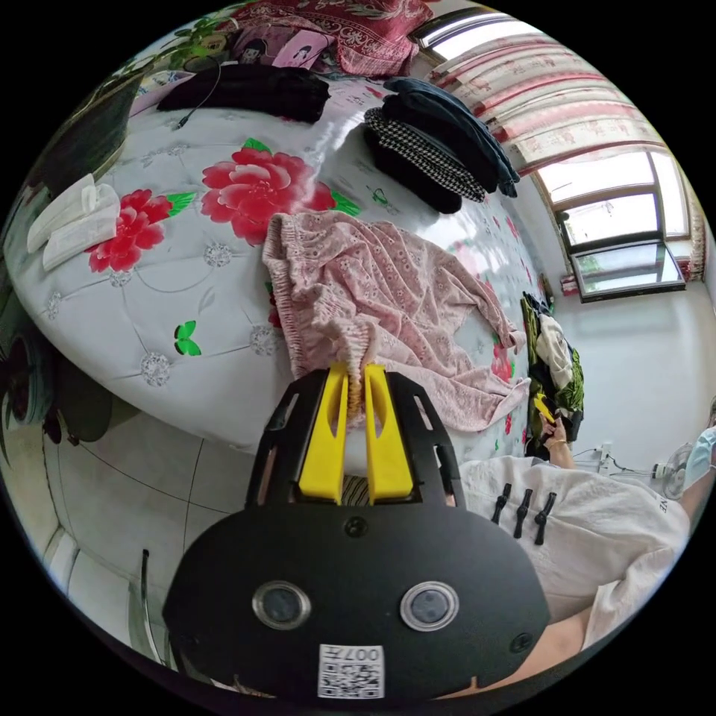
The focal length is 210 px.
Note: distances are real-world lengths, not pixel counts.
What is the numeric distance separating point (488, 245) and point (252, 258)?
3.241 ft

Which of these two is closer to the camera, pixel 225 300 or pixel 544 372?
pixel 225 300

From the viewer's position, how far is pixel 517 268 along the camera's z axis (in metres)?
1.067

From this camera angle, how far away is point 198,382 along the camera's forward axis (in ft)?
0.633

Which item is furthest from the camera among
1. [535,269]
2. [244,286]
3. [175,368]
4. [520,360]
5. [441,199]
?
[535,269]

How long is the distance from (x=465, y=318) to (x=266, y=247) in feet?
1.626

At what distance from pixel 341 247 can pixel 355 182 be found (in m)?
0.243

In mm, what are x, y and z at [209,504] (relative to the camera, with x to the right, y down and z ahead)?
(-772, 726, 760)

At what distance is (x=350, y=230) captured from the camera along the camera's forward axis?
0.905 feet

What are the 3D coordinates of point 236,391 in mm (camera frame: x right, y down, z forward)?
(-143, 33, 218)

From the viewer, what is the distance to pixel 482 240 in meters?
0.732

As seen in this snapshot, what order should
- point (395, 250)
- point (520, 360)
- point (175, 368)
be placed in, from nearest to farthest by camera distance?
point (175, 368)
point (395, 250)
point (520, 360)

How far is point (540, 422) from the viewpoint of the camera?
0.866 metres

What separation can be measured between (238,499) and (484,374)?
4.059 feet

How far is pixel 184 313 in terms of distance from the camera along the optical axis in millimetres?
187

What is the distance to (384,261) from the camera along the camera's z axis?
0.317 meters

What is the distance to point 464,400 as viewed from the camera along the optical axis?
46.9 centimetres

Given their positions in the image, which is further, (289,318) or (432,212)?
(432,212)

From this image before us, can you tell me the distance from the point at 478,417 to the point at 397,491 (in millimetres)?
566

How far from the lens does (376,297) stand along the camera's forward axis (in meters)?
0.322

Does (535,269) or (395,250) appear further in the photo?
(535,269)

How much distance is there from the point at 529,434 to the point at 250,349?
1.337m

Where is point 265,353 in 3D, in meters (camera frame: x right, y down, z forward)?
(-0.114, -0.012, 0.240)
